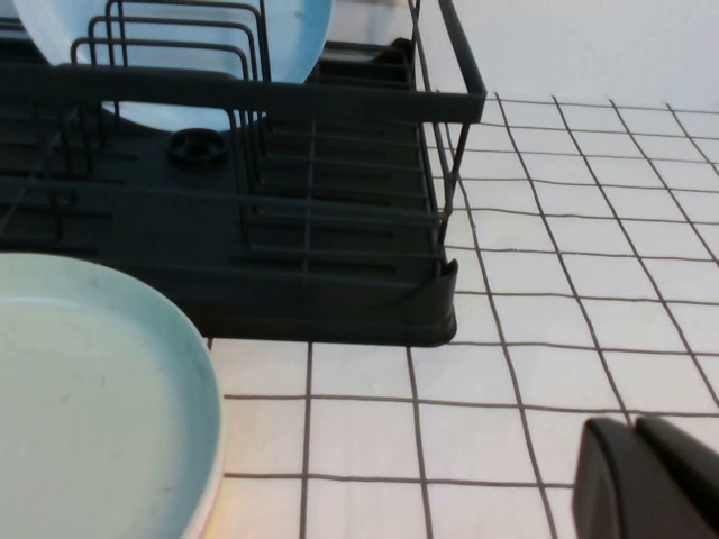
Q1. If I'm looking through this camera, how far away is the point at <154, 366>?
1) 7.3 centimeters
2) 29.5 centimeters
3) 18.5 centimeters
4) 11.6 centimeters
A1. 2) 29.5 centimeters

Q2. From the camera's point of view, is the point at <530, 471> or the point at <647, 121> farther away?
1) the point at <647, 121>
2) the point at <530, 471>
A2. 1) the point at <647, 121>

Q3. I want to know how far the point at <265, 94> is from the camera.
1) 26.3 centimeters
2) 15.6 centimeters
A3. 1) 26.3 centimeters

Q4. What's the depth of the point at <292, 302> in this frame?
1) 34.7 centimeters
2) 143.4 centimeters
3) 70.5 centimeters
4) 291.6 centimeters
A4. 1) 34.7 centimeters

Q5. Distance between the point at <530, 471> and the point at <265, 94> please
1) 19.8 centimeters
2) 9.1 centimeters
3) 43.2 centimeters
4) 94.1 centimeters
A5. 1) 19.8 centimeters

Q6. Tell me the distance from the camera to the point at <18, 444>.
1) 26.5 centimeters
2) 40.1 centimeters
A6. 1) 26.5 centimeters

